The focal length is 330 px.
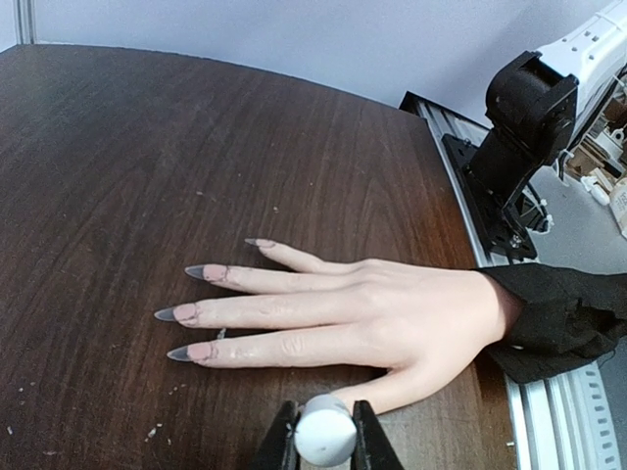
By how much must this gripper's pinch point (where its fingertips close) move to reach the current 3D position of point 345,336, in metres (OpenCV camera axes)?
(0.010, -0.011, 0.055)

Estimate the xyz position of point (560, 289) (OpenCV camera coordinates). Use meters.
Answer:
(0.159, 0.029, 0.179)

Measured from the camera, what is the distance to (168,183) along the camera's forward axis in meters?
0.216

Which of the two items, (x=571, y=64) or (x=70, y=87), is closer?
(x=571, y=64)

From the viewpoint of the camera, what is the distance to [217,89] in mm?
328

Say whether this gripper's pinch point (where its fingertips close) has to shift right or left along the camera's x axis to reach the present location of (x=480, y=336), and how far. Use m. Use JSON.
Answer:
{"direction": "right", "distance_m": 0.089}

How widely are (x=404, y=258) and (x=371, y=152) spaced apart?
5.33 inches

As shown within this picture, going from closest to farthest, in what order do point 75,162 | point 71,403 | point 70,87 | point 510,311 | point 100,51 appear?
point 71,403 < point 510,311 < point 75,162 < point 70,87 < point 100,51

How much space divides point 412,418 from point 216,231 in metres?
0.161

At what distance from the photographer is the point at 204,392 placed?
0.138m

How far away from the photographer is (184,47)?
40.8 centimetres

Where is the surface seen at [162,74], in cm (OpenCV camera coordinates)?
(-19.1, -20.3, 32.6)

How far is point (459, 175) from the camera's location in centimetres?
33.6

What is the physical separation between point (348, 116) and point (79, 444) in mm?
382

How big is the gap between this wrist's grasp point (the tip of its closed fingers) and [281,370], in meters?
0.068

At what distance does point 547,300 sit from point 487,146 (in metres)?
0.192

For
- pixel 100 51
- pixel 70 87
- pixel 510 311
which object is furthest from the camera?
pixel 100 51

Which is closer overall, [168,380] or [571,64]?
[168,380]

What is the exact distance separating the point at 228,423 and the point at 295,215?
14.4cm

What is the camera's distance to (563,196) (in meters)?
0.434

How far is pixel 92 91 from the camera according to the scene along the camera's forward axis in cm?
27.2

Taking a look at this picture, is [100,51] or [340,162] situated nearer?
[340,162]

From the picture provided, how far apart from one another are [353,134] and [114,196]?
0.241 m

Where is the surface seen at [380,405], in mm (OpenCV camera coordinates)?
(27, 76, 141)

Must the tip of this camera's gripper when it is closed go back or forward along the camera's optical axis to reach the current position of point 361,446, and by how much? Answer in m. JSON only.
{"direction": "back", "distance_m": 0.027}

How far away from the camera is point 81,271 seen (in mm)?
154

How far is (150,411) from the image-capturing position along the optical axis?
0.123 meters
